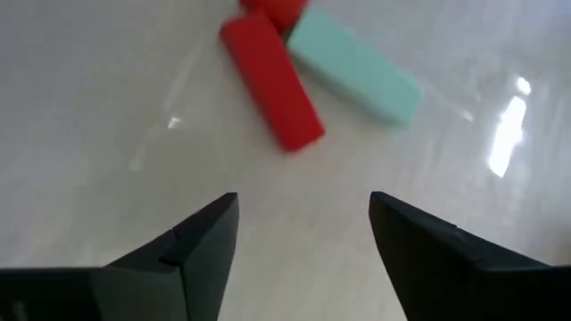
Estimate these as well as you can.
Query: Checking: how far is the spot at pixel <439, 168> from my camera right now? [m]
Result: About 0.200 meters
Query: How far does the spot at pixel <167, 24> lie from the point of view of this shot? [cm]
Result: About 14.3 centimeters
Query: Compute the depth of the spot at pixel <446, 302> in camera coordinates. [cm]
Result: About 6.6 centimeters
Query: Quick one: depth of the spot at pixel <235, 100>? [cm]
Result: About 15.4 centimeters
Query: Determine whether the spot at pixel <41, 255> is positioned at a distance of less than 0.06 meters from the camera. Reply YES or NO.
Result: NO
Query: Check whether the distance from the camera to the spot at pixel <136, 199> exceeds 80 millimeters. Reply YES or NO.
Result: YES
